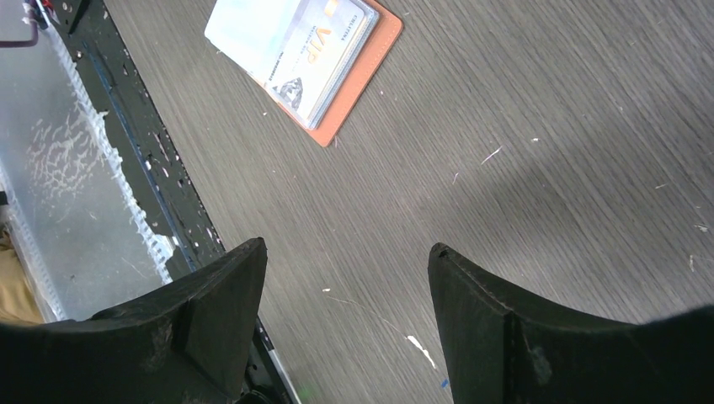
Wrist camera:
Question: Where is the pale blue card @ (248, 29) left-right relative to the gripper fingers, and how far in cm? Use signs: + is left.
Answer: 7.9

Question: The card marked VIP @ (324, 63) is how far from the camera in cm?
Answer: 25.8

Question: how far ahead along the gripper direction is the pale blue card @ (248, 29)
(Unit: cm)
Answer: 21.1

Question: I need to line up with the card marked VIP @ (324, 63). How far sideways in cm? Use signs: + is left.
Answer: 1.6

